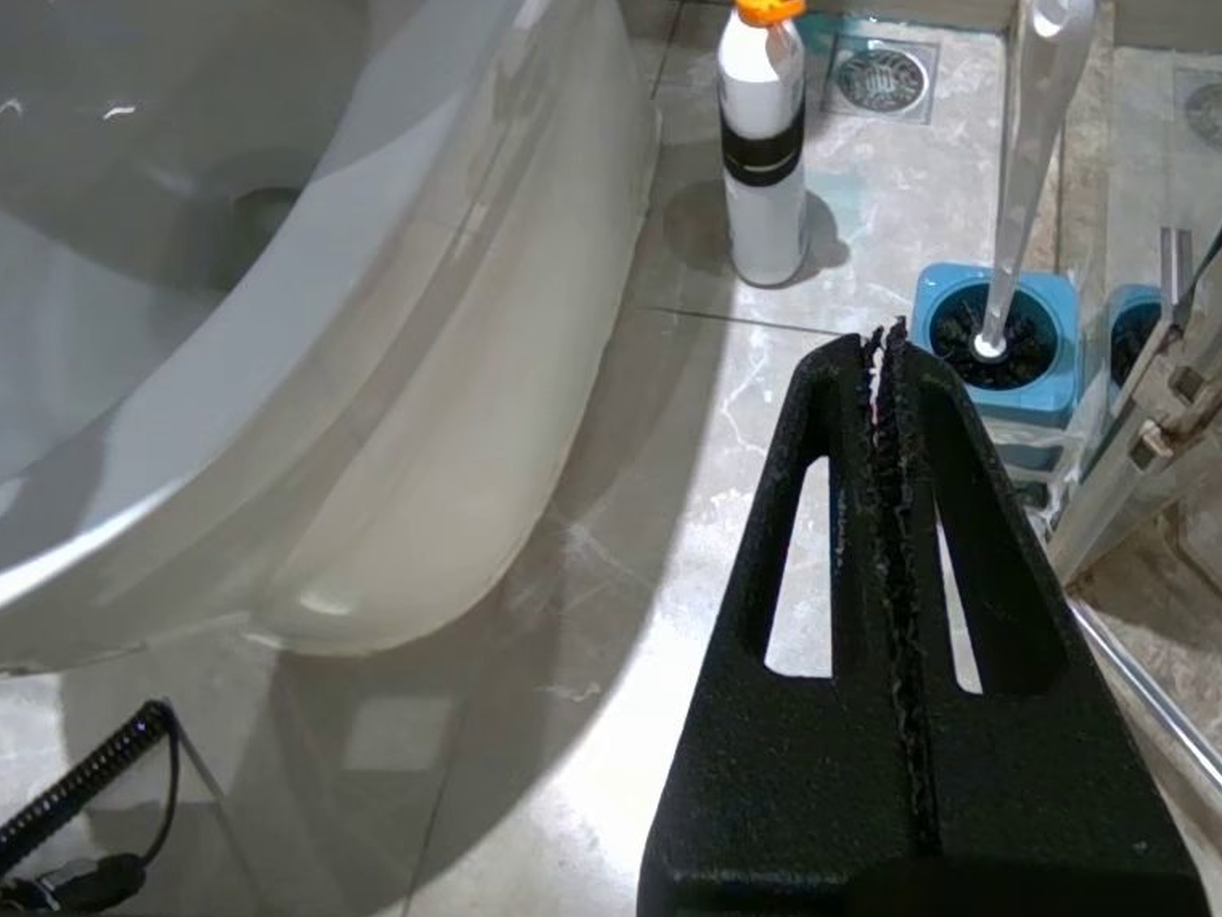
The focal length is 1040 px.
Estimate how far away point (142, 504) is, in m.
0.34
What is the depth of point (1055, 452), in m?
0.62
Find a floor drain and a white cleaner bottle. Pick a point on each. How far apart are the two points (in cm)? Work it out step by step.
Floor drain: pixel (881, 78), depth: about 90.9 cm
White cleaner bottle: pixel (759, 53), depth: about 61.9 cm
Gap in the image plane: about 13.7 cm
Depth gap = 90.9 - 61.9 = 29.0 cm
Total distance = sqrt(gap in the image plane^2 + depth gap^2) = sqrt(13.7^2 + 29.0^2) = 32.1 cm
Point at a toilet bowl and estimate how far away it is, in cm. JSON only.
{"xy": [195, 121], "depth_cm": 59.1}
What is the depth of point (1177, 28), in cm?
86.8
